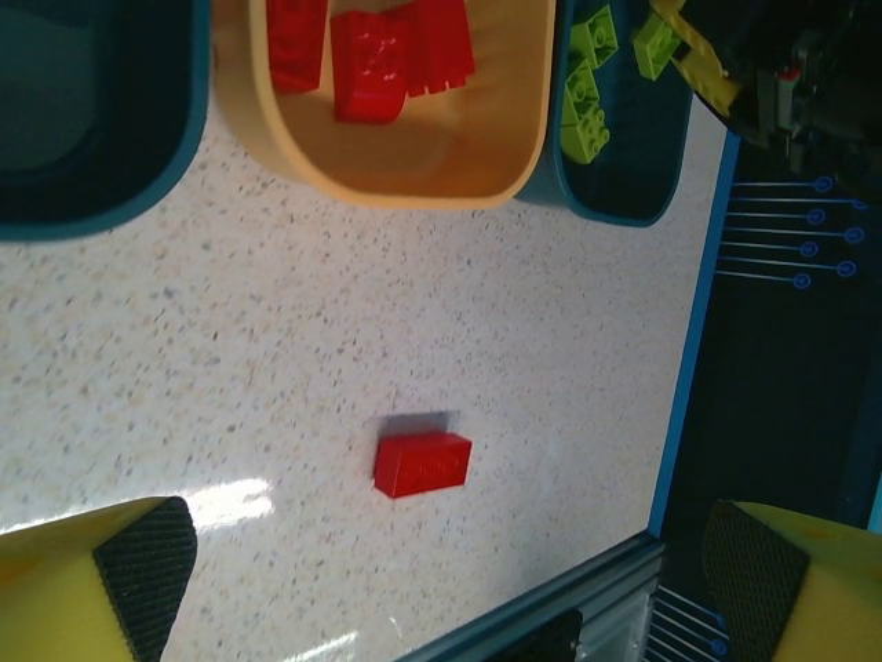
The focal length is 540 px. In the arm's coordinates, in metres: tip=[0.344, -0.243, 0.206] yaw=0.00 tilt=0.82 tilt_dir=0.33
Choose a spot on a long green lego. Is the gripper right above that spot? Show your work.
Long green lego: at (656, 40)
Spot straight below the gripper: (126, 337)
Gap right in the image ≈ 0.249 m
Gap up in the image ≈ 0.142 m
Image right, in the arm's axes = (cos(yaw), sin(yaw)) = (cos(0.00), sin(0.00)) = (1.000, 0.000)
Image up, in the arm's axes = (-sin(yaw), cos(yaw)) = (0.000, 1.000)
Move = gap right × image right + gap up × image up = 0.249 × (1.000, 0.000) + 0.142 × (0.000, 1.000) = (0.249, 0.142) m
Target = tip + move = (0.344, -0.243) + (0.249, 0.142) = (0.593, -0.101) m
Distance to move = √(0.249² + 0.142²) = 0.287 m
Lined up (within 0.02 m)? 0.287 ≥ 0.02, so no
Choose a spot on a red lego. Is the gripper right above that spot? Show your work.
Red lego: at (415, 462)
Spot straight below the gripper: (126, 337)
Gap right in the image ≈ 0.143 m
Gap up in the image ≈ -0.100 m
Image right, in the arm's axes = (cos(yaw), sin(yaw)) = (cos(0.00), sin(0.00)) = (1.000, 0.000)
Image up, in the arm's axes = (-sin(yaw), cos(yaw)) = (0.000, 1.000)
Move = gap right × image right + gap up × image up = 0.143 × (1.000, 0.000) + (-0.100) × (0.000, 1.000) = (0.143, -0.100) m
Target = tip + move = (0.344, -0.243) + (0.143, -0.100) = (0.487, -0.343) m
Distance to move = √(0.143² + (-0.100)²) = 0.174 m
Lined up (within 0.02 m)? 0.174 ≥ 0.02, so no
